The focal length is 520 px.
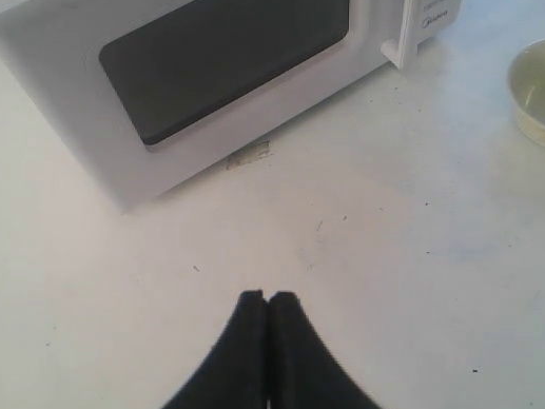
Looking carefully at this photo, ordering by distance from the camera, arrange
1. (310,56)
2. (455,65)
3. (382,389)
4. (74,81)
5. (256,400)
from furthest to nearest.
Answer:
(455,65), (310,56), (382,389), (74,81), (256,400)

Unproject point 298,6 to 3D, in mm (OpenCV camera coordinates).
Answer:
(23, -172, 449)

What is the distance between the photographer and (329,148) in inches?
21.44

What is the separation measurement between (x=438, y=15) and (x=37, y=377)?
0.528 metres

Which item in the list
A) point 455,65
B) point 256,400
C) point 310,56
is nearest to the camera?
point 256,400

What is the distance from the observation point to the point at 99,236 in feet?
1.692

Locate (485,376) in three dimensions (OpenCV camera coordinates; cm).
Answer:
(16.1, 13.0, 40.4)

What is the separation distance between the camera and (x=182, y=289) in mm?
473

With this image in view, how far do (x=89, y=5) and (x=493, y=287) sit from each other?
376 mm

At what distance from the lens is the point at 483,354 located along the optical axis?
1.356 ft

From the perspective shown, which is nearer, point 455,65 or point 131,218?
point 131,218

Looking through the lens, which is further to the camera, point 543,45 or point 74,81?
point 543,45

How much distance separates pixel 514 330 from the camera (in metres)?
0.421

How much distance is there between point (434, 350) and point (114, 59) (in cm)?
32.9

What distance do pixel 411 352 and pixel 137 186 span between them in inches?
10.93

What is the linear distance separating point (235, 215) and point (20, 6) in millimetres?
269

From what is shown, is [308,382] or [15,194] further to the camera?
[15,194]

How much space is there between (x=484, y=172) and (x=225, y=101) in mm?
258

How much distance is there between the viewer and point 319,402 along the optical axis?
0.075 m

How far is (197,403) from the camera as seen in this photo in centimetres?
7.4

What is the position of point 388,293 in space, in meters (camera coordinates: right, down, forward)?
(0.099, 0.076, 0.450)

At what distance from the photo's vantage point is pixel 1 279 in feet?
1.645

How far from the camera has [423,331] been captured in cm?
42.8
